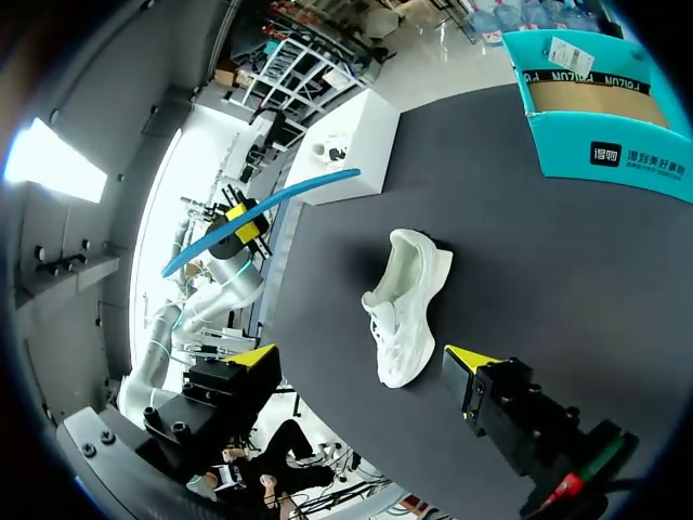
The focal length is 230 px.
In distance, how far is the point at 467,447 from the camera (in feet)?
0.905

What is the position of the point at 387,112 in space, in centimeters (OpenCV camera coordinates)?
(7.5, -46.2, 56.4)

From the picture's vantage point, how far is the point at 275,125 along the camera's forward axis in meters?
2.867

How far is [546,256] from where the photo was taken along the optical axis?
0.273 meters

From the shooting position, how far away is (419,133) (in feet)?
1.745

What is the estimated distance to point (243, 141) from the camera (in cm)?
375.8

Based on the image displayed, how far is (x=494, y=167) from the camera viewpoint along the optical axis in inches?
14.33

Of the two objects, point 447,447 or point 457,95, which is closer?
point 447,447

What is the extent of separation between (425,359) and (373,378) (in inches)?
6.19

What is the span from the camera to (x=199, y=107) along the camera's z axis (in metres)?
2.952

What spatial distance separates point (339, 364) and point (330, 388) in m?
0.085

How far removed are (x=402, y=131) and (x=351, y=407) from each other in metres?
0.778

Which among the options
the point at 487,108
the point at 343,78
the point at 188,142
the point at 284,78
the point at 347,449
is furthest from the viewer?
the point at 188,142

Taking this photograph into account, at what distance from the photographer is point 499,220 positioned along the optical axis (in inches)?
13.62

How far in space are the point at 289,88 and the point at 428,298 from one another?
4.506 metres

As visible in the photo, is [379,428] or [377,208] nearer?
[379,428]

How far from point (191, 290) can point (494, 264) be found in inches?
71.40

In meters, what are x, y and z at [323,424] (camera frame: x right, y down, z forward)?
(-0.349, 1.424, 1.680)

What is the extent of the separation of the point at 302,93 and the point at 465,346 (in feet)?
15.263

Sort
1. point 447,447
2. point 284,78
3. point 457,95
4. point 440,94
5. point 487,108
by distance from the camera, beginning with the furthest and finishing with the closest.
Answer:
1. point 284,78
2. point 440,94
3. point 457,95
4. point 487,108
5. point 447,447

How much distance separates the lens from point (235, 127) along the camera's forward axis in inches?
141.70

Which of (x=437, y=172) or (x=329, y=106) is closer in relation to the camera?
(x=437, y=172)

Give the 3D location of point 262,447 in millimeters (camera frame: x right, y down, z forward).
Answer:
(-1619, 2956, 2559)
